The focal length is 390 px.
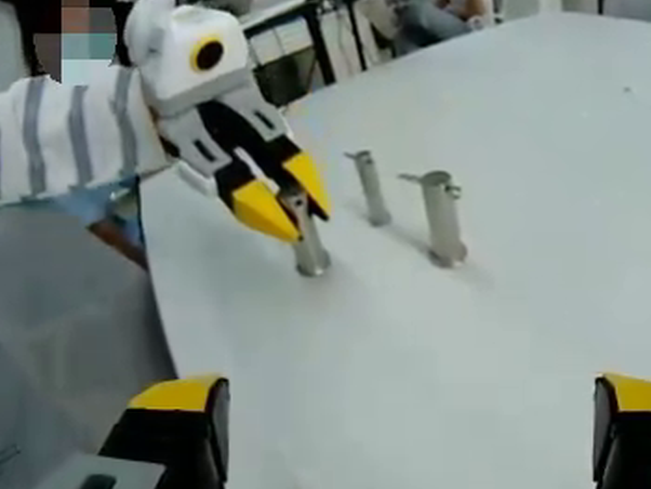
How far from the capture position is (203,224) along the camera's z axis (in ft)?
1.38

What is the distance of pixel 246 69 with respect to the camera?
27.2cm

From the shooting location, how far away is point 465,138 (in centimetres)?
39.2

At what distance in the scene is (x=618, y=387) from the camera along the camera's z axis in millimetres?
84

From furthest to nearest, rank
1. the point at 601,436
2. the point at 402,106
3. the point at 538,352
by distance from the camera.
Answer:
1. the point at 402,106
2. the point at 538,352
3. the point at 601,436

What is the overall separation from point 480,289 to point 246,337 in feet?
0.53

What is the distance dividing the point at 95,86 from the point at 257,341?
254mm

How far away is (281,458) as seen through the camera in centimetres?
18.9

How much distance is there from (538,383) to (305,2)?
0.78m

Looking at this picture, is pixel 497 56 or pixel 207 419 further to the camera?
pixel 497 56

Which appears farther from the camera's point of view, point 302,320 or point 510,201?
point 510,201

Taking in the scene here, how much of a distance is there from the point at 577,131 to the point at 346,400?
13.75 inches

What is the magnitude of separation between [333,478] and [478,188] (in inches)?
9.99

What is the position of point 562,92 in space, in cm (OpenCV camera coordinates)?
(30.5, -19.8, 41.8)

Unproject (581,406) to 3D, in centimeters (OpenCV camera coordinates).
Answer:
(11.9, 8.4, 15.1)

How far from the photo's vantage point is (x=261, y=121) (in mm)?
272

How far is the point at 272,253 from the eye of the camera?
33.6 centimetres

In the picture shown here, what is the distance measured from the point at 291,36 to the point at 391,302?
7.073 ft

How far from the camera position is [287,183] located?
10.32 inches

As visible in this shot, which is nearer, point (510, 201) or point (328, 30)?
point (510, 201)

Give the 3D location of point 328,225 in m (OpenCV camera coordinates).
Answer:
(0.002, -0.016, 0.343)

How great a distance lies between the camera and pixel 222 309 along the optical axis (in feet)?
0.98

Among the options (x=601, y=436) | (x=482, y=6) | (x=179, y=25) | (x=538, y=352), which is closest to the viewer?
(x=601, y=436)
